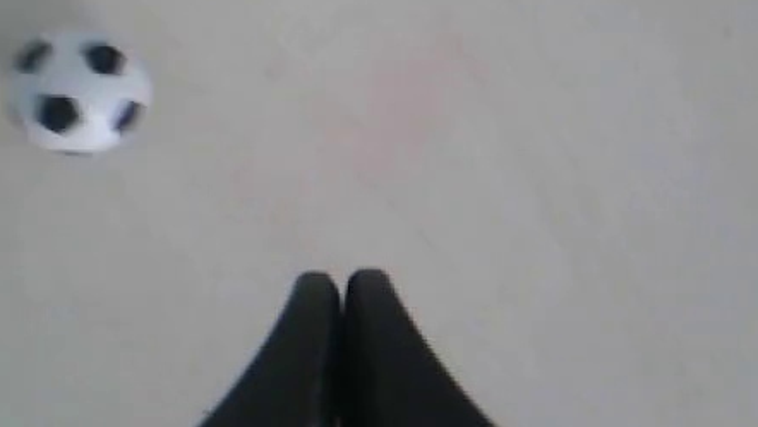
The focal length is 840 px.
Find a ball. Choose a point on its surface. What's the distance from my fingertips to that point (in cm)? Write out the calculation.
Where the fingertips would meet: pixel (347, 332), depth: about 12.0 cm
Ball: pixel (81, 86), depth: about 21.3 cm
Ahead = object depth - fingertip depth = 21.3 - 12.0 = 9.3 cm
Right of the fingertips: about -6.7 cm
Down from the fingertips: about -3.7 cm
Distance = sqrt(ahead^2 + right^2 + down^2) = sqrt(9.3^2 + (-6.7)^2 + (-3.7)^2) = 12.0 cm
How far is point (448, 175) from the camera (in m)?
0.286
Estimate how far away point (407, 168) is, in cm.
28.0
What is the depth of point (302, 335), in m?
0.096
